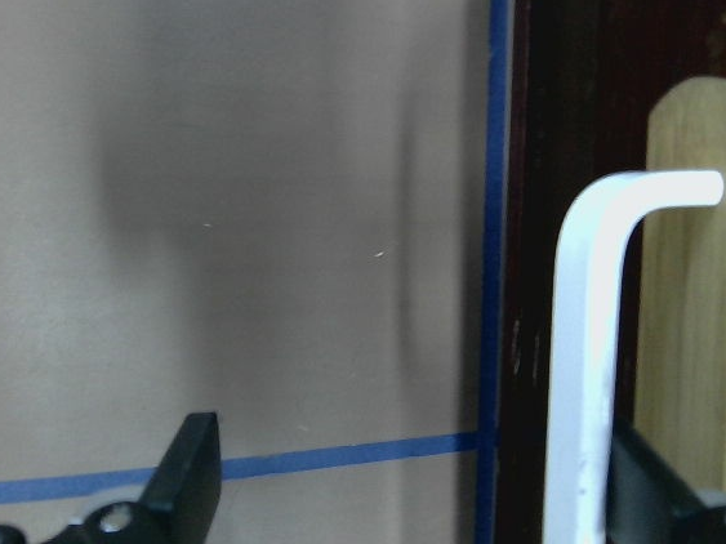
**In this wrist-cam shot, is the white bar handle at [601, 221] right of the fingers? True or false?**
True.

